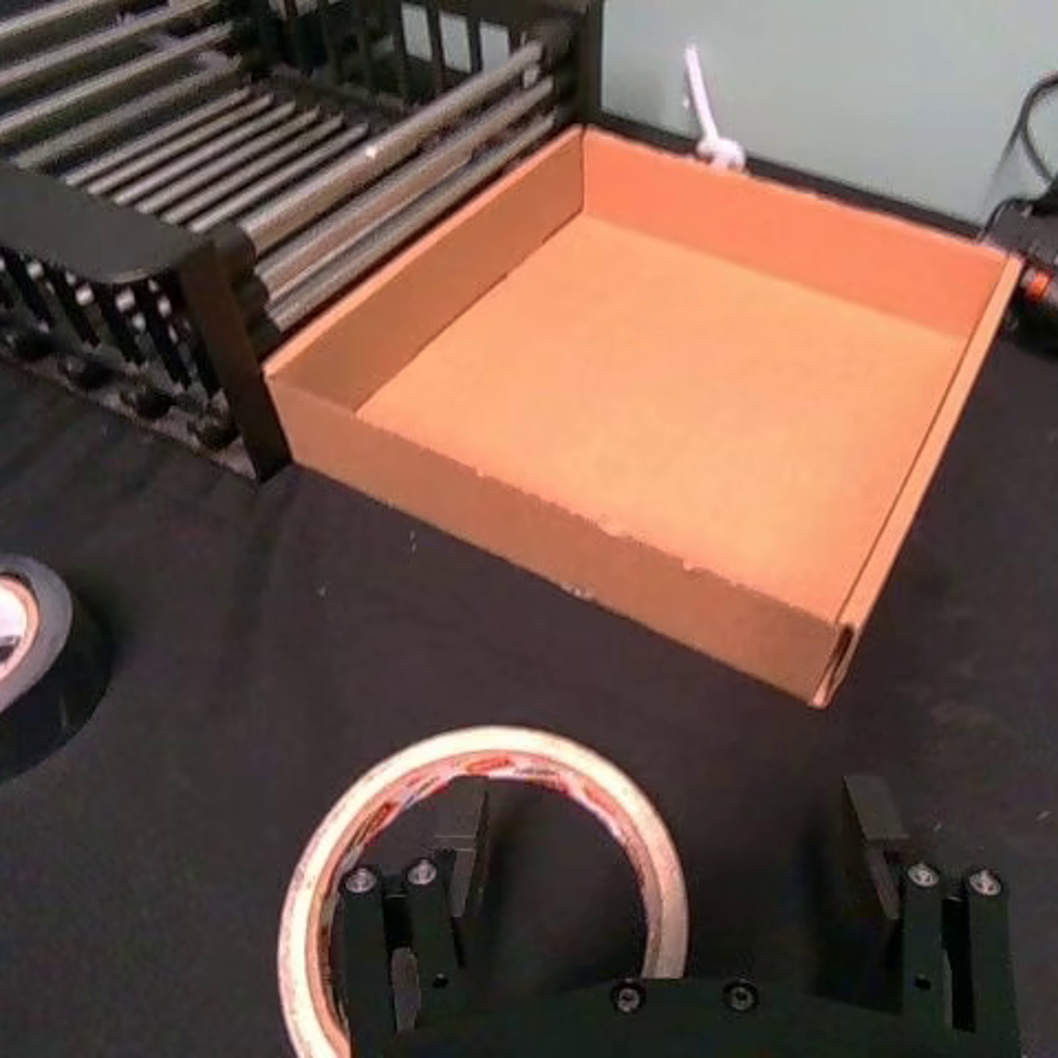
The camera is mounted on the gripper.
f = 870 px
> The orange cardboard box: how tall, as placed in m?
0.039 m.
